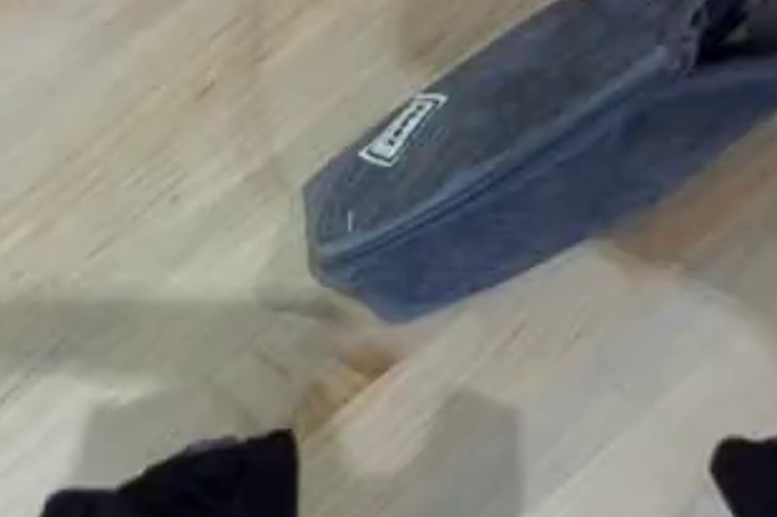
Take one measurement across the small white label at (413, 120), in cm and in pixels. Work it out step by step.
Real size ≈ 3.9 cm
Edges: (371, 163), (440, 93)
Size in pixels = √((440 - 371)² + (163 - 93)²) = 98 px
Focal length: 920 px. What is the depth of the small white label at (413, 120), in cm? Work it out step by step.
Distance = focal length × real size / size in pixels = 920 × 3.9 / 98 = 36.6 cm
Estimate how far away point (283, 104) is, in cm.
40.4
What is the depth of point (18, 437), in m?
0.386
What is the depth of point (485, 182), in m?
0.335
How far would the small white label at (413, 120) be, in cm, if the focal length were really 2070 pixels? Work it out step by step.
Distance = focal length × real size / size in pixels = 2070 × 3.9 / 98 = 82.4 cm
